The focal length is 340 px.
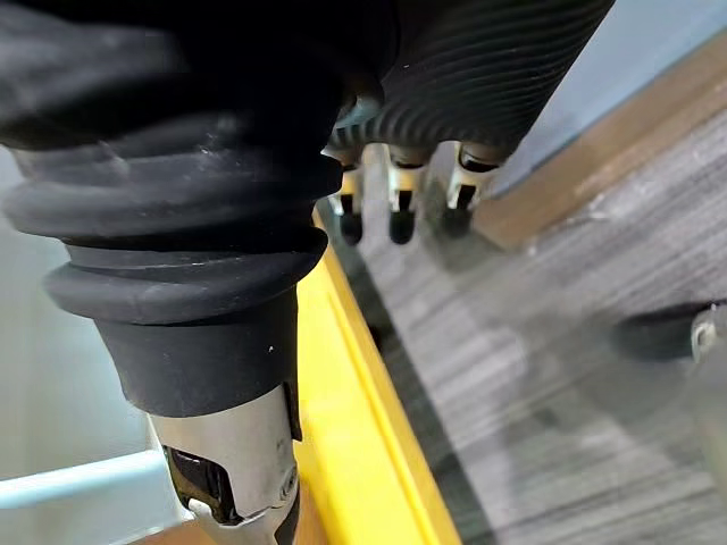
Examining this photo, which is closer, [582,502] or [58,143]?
[58,143]

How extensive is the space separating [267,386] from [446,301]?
1.890 feet

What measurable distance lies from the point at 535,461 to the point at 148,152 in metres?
0.64

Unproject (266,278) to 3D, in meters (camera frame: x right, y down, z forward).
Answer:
(-0.017, -0.002, 0.064)

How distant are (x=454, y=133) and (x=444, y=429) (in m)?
0.59

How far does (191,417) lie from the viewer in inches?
3.05

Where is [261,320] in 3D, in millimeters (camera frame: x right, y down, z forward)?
(-20, 7, 74)

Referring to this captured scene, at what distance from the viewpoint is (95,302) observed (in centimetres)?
5.6

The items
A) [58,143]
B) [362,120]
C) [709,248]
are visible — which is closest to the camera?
[58,143]

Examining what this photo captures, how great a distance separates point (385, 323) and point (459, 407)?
0.683 feet

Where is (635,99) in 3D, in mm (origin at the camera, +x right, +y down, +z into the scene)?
(326, -219, 392)

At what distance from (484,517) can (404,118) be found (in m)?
0.65

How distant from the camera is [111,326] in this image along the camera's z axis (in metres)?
0.06

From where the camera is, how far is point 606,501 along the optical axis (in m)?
0.47

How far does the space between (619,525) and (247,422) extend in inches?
24.12

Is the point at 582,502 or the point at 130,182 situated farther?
the point at 582,502

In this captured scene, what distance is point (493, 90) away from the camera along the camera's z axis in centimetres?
10.3

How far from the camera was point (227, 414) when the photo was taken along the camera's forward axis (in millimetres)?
81

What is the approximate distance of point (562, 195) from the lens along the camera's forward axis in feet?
1.71

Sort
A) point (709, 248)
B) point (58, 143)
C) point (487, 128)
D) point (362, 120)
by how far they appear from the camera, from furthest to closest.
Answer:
1. point (709, 248)
2. point (487, 128)
3. point (362, 120)
4. point (58, 143)

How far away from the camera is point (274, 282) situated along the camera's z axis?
66mm

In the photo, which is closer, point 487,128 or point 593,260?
point 487,128

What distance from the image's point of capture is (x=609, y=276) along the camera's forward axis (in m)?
0.49
